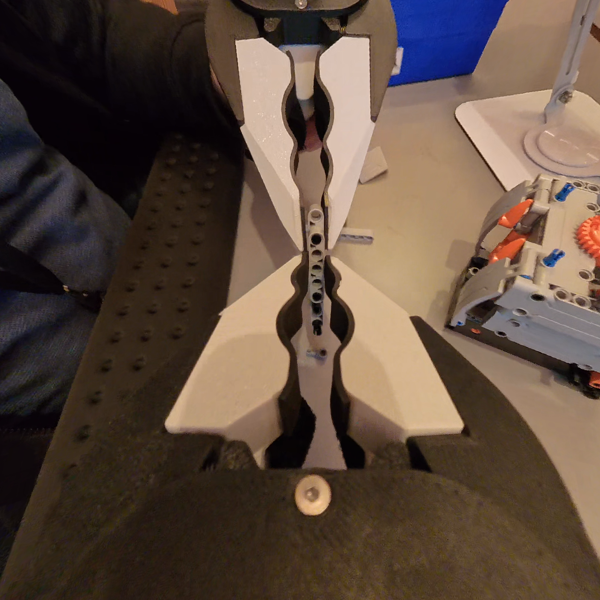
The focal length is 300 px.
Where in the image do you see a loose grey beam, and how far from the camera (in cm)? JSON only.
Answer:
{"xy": [356, 237], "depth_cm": 27.7}

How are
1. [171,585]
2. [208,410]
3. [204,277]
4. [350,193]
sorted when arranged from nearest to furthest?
[171,585]
[208,410]
[350,193]
[204,277]

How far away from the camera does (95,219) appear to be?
0.929ft

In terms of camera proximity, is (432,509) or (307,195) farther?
(307,195)

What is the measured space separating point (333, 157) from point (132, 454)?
0.439 ft

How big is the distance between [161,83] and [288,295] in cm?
32.2

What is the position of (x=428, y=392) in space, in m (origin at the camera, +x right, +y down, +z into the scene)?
(0.031, 0.021, 0.071)

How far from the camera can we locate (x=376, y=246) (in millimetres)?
271

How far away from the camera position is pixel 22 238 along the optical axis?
0.741 ft

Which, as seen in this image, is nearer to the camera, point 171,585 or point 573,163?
point 171,585

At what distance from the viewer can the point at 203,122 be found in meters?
0.327

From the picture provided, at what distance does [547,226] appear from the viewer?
14.9 centimetres

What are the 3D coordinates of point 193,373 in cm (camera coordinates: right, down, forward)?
(-2.6, 1.8, 7.8)

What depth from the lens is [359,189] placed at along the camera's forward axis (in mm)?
305

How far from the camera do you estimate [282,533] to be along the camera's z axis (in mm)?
47

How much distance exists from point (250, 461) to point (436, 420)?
39 millimetres

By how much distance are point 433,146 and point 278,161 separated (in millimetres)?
268

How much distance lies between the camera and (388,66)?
138 millimetres
